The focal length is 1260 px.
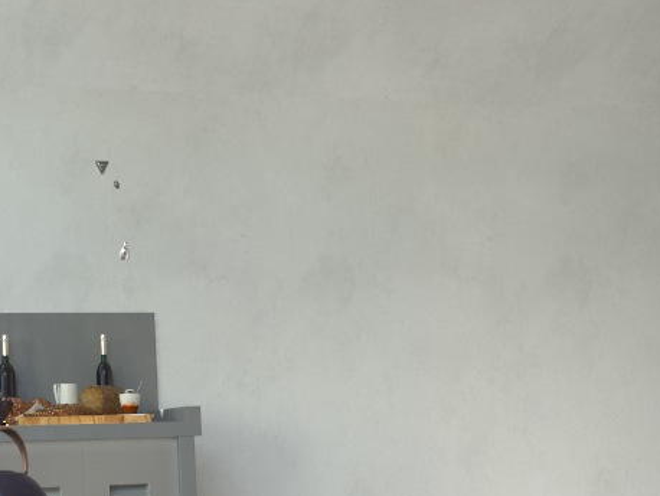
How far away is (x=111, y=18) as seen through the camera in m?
4.70

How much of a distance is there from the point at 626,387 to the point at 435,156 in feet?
4.13

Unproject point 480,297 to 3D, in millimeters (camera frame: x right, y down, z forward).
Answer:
(606, 206, 5360)

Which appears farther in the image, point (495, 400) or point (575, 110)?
point (575, 110)

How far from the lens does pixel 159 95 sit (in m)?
4.97

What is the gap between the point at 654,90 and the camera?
18.9 feet

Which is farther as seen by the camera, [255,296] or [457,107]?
[457,107]

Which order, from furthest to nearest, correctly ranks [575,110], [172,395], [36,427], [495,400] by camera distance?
[575,110], [495,400], [172,395], [36,427]

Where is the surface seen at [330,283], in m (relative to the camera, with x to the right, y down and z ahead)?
(-0.01, 0.14, 5.12)

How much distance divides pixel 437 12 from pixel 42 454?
239 cm

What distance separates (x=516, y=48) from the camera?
17.7 ft

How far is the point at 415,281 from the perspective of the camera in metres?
5.26

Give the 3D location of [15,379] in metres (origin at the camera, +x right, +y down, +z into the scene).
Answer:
(-1.15, 0.48, 4.48)

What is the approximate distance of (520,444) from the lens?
5.32m

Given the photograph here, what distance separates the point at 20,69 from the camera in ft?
15.5

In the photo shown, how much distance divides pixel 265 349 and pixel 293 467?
47cm

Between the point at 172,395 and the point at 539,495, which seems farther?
the point at 539,495

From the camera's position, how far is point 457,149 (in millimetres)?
5436

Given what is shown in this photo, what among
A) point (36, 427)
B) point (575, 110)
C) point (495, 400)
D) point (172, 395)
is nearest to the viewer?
point (36, 427)

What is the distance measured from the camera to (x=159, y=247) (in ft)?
16.0

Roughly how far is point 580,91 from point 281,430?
1996 millimetres

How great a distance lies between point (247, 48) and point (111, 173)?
733 mm

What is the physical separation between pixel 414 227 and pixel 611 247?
36.3 inches
